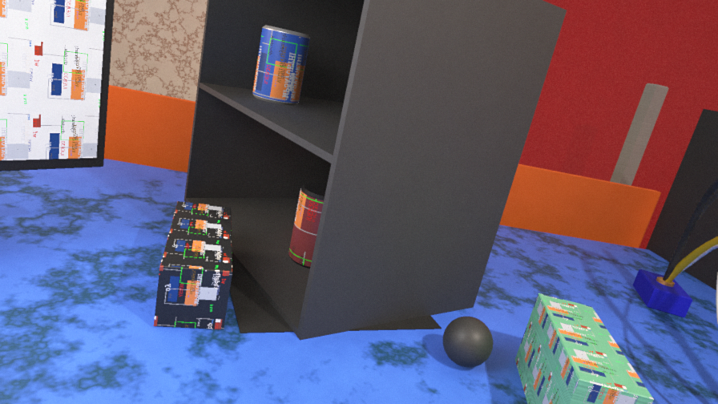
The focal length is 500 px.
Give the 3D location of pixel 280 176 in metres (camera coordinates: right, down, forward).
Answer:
(-0.152, -0.049, 0.971)

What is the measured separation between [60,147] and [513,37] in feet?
1.698

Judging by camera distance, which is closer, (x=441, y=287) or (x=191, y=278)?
(x=191, y=278)

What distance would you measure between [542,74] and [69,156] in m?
0.566

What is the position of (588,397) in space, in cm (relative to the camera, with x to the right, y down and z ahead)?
(19.7, 16.7, 42.8)

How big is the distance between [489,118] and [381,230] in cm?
18.9

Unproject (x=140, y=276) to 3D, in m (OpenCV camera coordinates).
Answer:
(-0.268, 0.091, 0.612)

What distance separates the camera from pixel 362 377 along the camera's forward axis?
0.515 m

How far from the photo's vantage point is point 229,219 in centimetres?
65.6

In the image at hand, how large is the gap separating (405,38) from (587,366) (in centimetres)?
34.9

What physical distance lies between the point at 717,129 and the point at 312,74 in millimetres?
904

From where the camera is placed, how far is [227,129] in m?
0.876

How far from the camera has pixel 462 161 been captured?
1.971ft

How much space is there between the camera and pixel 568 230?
4.154ft

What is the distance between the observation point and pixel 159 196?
0.879 meters

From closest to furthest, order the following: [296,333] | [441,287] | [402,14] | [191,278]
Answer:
[402,14] < [191,278] < [296,333] < [441,287]

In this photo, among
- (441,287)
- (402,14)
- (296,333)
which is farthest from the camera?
(441,287)

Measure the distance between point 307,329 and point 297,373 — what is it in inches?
2.47

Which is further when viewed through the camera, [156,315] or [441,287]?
[441,287]

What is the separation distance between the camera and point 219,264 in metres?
0.528

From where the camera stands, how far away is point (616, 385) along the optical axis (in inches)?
16.86

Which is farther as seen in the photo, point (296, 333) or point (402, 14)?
point (296, 333)

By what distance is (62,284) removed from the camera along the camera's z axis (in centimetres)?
56.1
